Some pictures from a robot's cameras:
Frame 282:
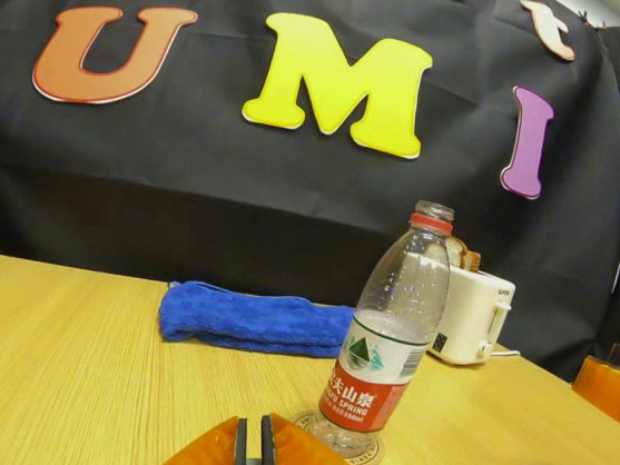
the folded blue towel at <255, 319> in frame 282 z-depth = 447 mm
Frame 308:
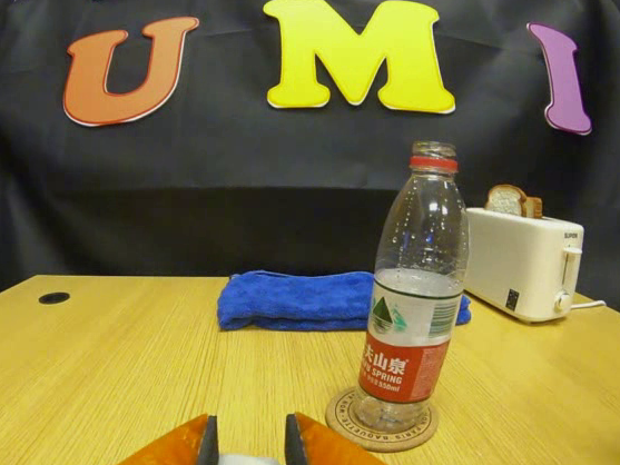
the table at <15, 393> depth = 203 mm
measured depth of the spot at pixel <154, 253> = 615 mm
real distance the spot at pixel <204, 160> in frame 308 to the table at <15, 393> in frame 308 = 502 mm
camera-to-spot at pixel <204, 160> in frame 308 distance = 595 mm
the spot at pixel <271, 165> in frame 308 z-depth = 598 mm
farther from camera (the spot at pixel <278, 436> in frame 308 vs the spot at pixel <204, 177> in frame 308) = the spot at pixel <204, 177> in frame 308
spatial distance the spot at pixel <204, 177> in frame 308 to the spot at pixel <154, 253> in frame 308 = 187 mm
